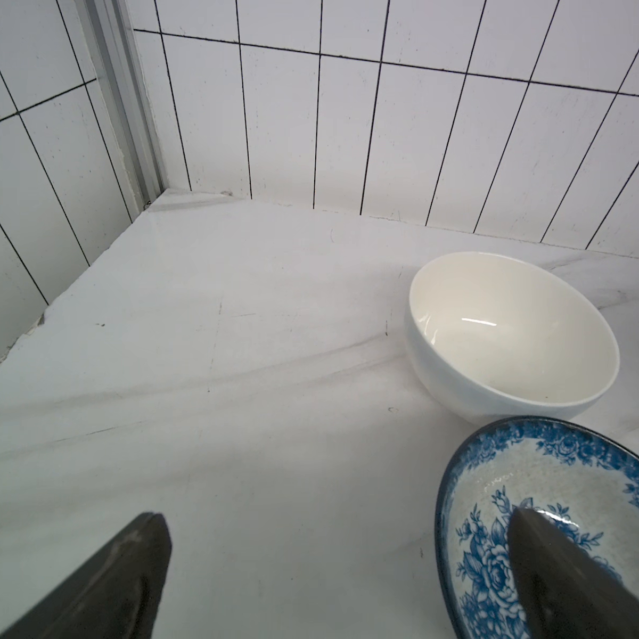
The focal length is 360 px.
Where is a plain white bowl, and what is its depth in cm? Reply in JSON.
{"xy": [513, 347], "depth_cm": 25.2}
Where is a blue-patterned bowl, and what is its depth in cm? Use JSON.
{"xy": [545, 464], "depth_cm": 17.5}
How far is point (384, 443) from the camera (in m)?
0.217
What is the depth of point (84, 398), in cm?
22.4
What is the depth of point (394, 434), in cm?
22.2
